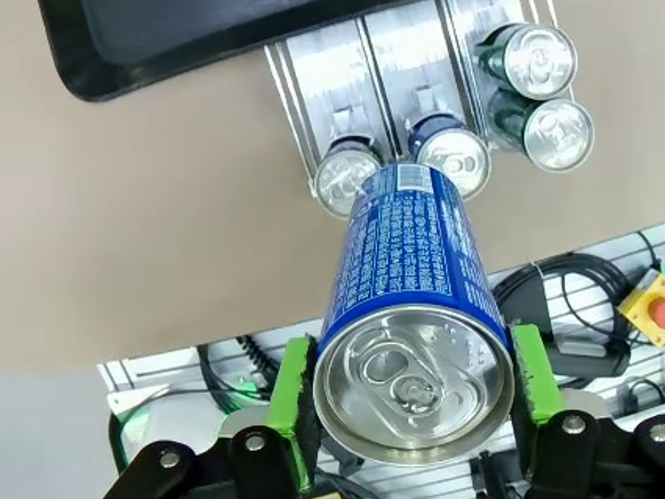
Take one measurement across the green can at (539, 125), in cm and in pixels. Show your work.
True span ≈ 4.3 cm
Edge pixels: (534, 162), (543, 102)
Apparent span = √((543 − 534)² + (162 − 102)²) = 61 px
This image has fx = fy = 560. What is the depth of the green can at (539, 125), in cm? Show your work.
Distance = focal length × true span / apparent span = 560 × 4.3 / 61 = 39.5 cm
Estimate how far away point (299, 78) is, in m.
0.50
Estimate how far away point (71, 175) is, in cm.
52.8
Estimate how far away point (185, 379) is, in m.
0.76
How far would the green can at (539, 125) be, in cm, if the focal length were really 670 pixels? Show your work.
Distance = focal length × true span / apparent span = 670 × 4.3 / 61 = 47.2 cm
